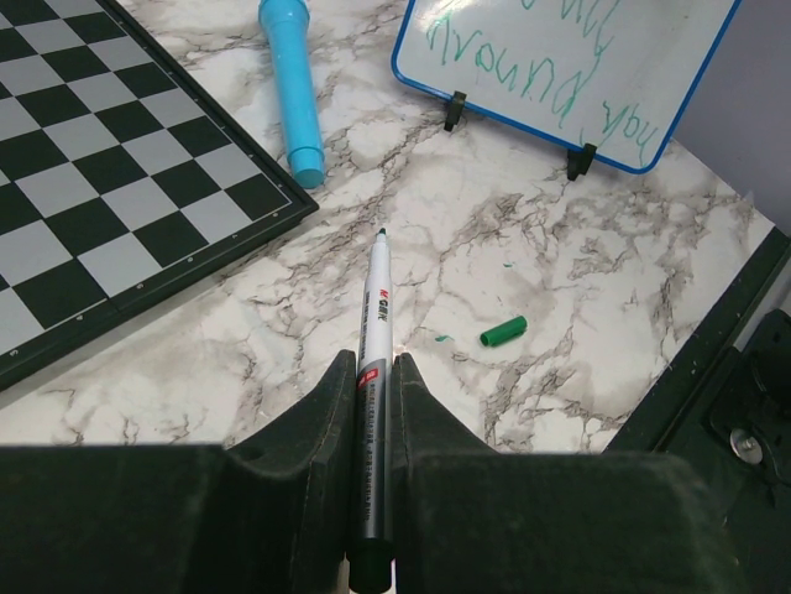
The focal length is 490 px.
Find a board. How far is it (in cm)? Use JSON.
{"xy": [600, 73], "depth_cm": 49.1}
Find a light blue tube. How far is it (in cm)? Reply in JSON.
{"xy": [284, 19], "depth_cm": 45.1}
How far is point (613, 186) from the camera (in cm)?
53.7
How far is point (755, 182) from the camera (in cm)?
63.3
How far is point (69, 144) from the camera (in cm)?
33.7
